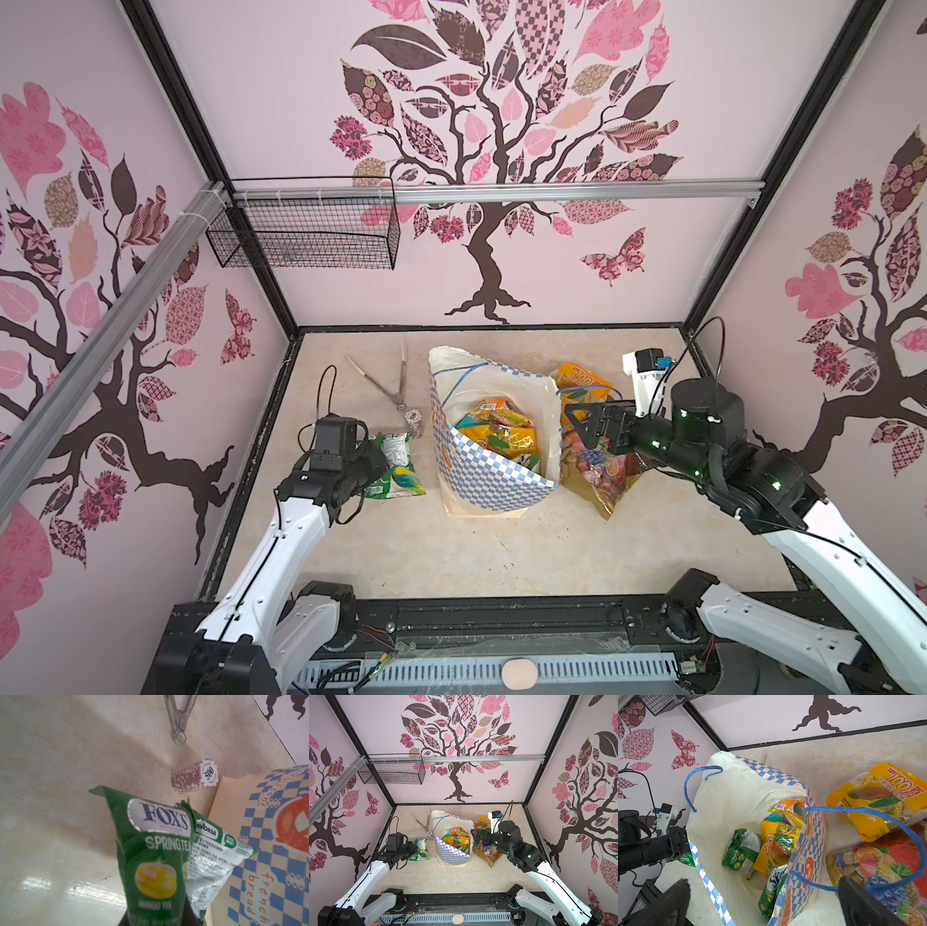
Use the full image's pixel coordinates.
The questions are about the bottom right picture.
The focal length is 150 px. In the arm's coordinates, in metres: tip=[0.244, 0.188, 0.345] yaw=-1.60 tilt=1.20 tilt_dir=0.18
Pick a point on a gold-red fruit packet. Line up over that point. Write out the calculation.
Gold-red fruit packet: pixel (906, 869)
Going straight down, the gripper lands at: (836, 916)
Error right in the image ~ 0.138 m
Error up in the image ~ 0.055 m
Image right, in the arm's axes = (cos(yaw), sin(yaw)) = (cos(-1.60), sin(-1.60)) = (-0.029, -1.000)
Image up, in the arm's axes = (-sin(yaw), cos(yaw)) = (1.000, -0.029)
Move = error right * image right + error up * image up = 0.138 * (-0.029, -1.000) + 0.055 * (1.000, -0.029) = (0.051, -0.140) m
New position = tip + move = (0.244, 0.188) + (0.051, -0.140) = (0.295, 0.048) m
Length of the move = sqrt(0.051**2 + (-0.140)**2) = 0.149 m
Lined up before moving (within 0.02 m)? 0.149 >= 0.02, so no
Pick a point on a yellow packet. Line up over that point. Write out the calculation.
Yellow packet: pixel (883, 800)
Going straight down, the gripper lands at: (836, 916)
Error right in the image ~ 0.156 m
Error up in the image ~ 0.179 m
Image right, in the arm's axes = (cos(yaw), sin(yaw)) = (cos(-1.60), sin(-1.60)) = (-0.029, -1.000)
Image up, in the arm's axes = (-sin(yaw), cos(yaw)) = (1.000, -0.029)
Move = error right * image right + error up * image up = 0.156 * (-0.029, -1.000) + 0.179 * (1.000, -0.029) = (0.174, -0.161) m
New position = tip + move = (0.244, 0.188) + (0.174, -0.161) = (0.418, 0.027) m
Length of the move = sqrt(0.174**2 + (-0.161)**2) = 0.237 m
Lined up before moving (within 0.02 m)? 0.237 >= 0.02, so no
